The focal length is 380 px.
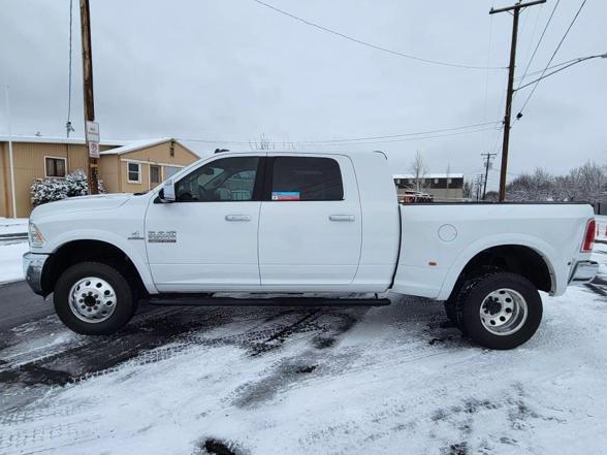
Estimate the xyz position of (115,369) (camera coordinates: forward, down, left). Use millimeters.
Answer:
(3458, 1309, 1731)

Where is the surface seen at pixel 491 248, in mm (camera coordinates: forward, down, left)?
(4072, 221, -2001)

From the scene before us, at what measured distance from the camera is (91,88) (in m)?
9.13

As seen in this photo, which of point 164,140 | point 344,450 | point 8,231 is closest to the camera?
point 344,450

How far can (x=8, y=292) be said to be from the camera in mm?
6156

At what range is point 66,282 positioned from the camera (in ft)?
13.0

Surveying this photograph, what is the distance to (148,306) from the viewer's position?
17.6 ft

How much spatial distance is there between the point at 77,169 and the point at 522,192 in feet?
272

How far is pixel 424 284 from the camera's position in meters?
4.05

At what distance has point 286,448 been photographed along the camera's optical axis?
2.47 meters

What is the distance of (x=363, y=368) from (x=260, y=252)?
1533mm

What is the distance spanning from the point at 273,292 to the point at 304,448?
1914mm

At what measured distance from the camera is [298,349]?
3930 mm

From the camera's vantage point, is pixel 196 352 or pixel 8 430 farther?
pixel 196 352

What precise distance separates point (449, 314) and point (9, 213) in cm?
2461

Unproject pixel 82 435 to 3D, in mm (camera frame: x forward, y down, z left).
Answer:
(2581, 1435, 1523)

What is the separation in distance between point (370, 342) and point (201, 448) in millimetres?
2210

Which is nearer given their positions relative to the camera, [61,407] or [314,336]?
[61,407]

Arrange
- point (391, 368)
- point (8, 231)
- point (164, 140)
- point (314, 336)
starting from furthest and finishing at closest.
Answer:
1. point (164, 140)
2. point (8, 231)
3. point (314, 336)
4. point (391, 368)

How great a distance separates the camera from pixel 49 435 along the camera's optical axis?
2.57 m

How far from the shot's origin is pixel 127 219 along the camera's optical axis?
3.99 metres

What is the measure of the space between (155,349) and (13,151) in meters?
22.5

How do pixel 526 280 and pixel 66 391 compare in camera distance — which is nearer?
pixel 66 391
